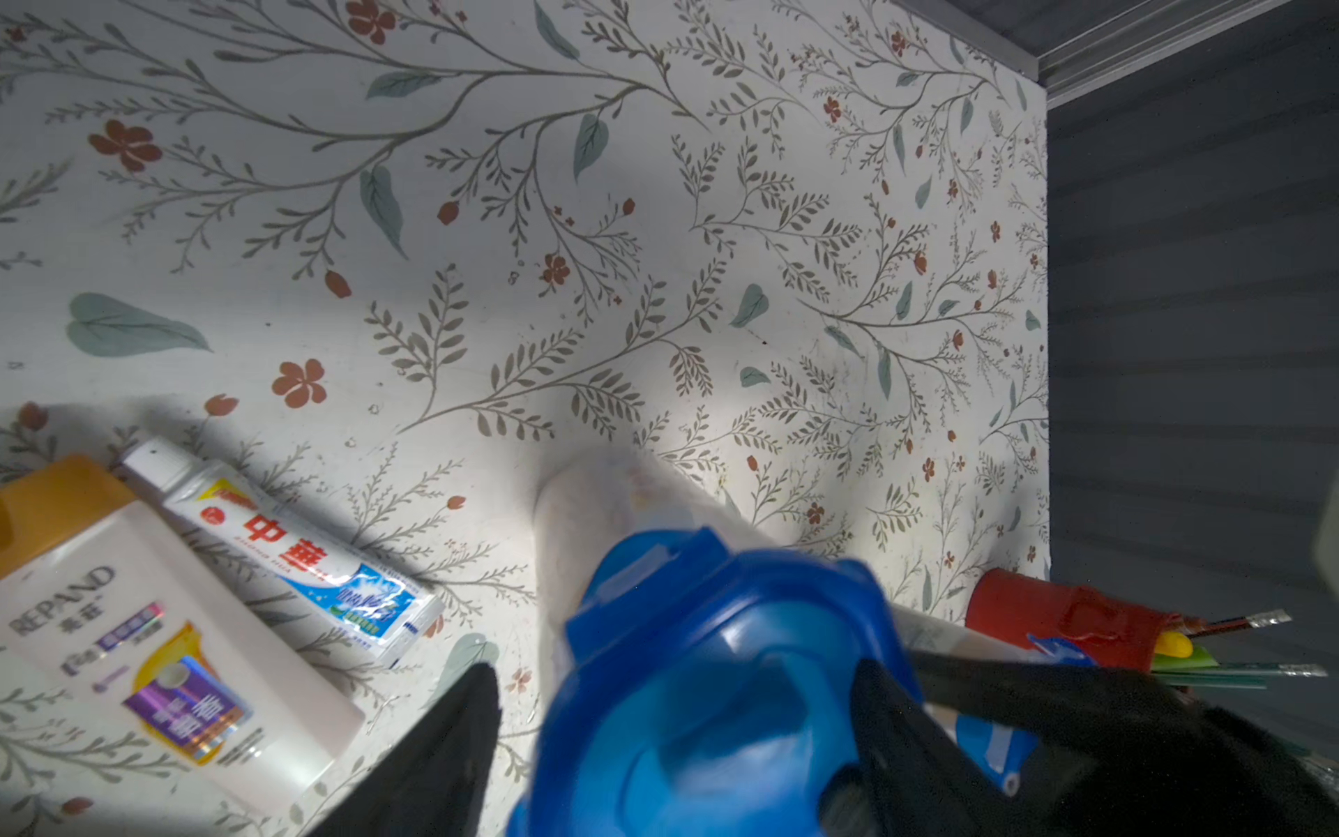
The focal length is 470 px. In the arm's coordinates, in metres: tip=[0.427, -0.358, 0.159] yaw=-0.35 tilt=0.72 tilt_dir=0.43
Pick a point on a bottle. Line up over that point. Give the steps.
Bottle: pixel (123, 617)
Where the gripper would land: (506, 543)
Error right in the picture ~ -0.111 m
Error up in the picture ~ -0.001 m
Picture right, in the arm's axes = (cos(yaw), sin(yaw)) = (cos(-0.35), sin(-0.35)) = (0.939, -0.343)
Picture up, in the arm's axes = (-sin(yaw), cos(yaw)) = (0.343, 0.939)
Move = error right * picture right + error up * picture up = -0.111 * (0.939, -0.343) + (-0.001) * (0.343, 0.939) = (-0.105, 0.037) m
Target = tip + move = (0.427, -0.358) + (-0.105, 0.037) = (0.322, -0.321) m
Distance to move = sqrt((-0.105)**2 + 0.037**2) = 0.111 m
Lined up before the move (within 0.02 m)? 0.111 >= 0.02, so no
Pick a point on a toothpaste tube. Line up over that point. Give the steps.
Toothpaste tube: pixel (374, 602)
Where the gripper would land: (506, 543)
Error right in the picture ~ -0.051 m
Error up in the picture ~ -0.013 m
Picture right, in the arm's axes = (cos(yaw), sin(yaw)) = (cos(-0.35), sin(-0.35)) = (0.939, -0.343)
Picture up, in the arm's axes = (-sin(yaw), cos(yaw)) = (0.343, 0.939)
Move = error right * picture right + error up * picture up = -0.051 * (0.939, -0.343) + (-0.013) * (0.343, 0.939) = (-0.052, 0.005) m
Target = tip + move = (0.427, -0.358) + (-0.052, 0.005) = (0.375, -0.353) m
Distance to move = sqrt((-0.052)**2 + 0.005**2) = 0.052 m
Lined up before the move (within 0.02 m)? 0.052 >= 0.02, so no
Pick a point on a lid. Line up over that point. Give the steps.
Lid: pixel (155, 460)
Where the gripper would land: (506, 543)
Error right in the picture ~ -0.107 m
Error up in the picture ~ 0.040 m
Picture right, in the arm's axes = (cos(yaw), sin(yaw)) = (cos(-0.35), sin(-0.35)) = (0.939, -0.343)
Picture up, in the arm's axes = (-sin(yaw), cos(yaw)) = (0.343, 0.939)
Move = error right * picture right + error up * picture up = -0.107 * (0.939, -0.343) + 0.040 * (0.343, 0.939) = (-0.087, 0.074) m
Target = tip + move = (0.427, -0.358) + (-0.087, 0.074) = (0.340, -0.284) m
Distance to move = sqrt((-0.087)**2 + 0.074**2) = 0.114 m
Lined up before the move (within 0.02 m)? 0.114 >= 0.02, so no
